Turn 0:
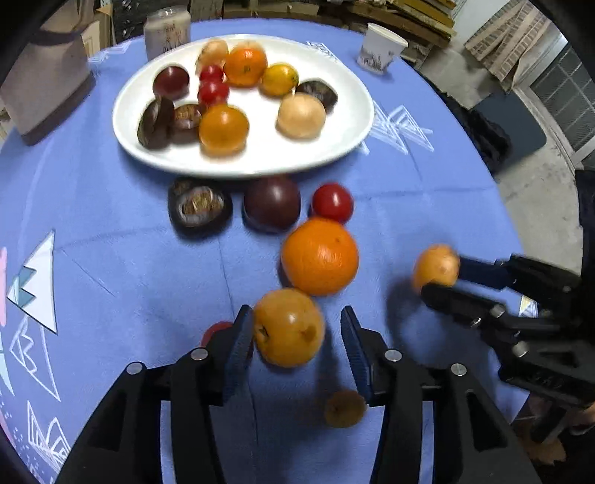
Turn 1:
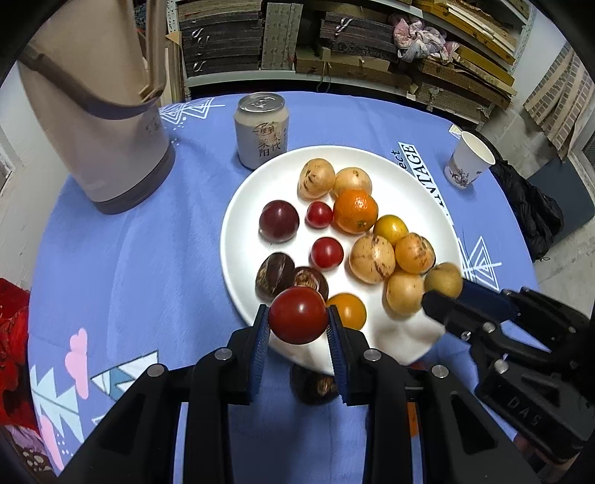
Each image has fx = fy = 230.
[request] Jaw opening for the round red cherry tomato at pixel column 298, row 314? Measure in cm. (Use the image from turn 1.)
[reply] 2.9 centimeters.
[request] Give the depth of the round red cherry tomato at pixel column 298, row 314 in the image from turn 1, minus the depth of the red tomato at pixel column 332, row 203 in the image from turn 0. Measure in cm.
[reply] -4.9 centimeters.
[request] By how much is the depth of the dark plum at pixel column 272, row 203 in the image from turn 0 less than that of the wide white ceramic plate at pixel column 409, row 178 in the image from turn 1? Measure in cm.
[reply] 12.9 centimeters.
